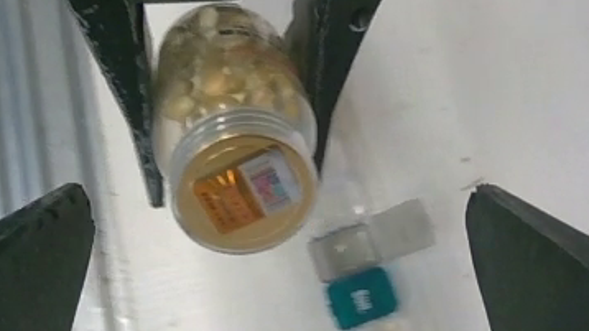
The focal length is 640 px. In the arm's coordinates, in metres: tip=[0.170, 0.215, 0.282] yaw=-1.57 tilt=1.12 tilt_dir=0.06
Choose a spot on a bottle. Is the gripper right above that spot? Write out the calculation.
Bottle: pixel (236, 125)
Going straight down, the gripper lands at: (327, 244)
Gap right in the image ≈ -0.014 m
Gap up in the image ≈ 0.021 m
Image right, in the arm's axes = (cos(yaw), sin(yaw)) = (cos(-1.57), sin(-1.57)) = (0.001, -1.000)
Image up, in the arm's axes = (-sin(yaw), cos(yaw)) = (1.000, 0.001)
Move = gap right × image right + gap up × image up = -0.014 × (0.001, -1.000) + 0.021 × (1.000, 0.001) = (0.021, 0.014) m
Goal = tip + move = (0.170, 0.215) + (0.021, 0.014) = (0.191, 0.229) m
Distance to move = √(0.021² + 0.014²) = 0.025 m
Lined up (within 0.02 m)? 0.025 ≥ 0.02, so no
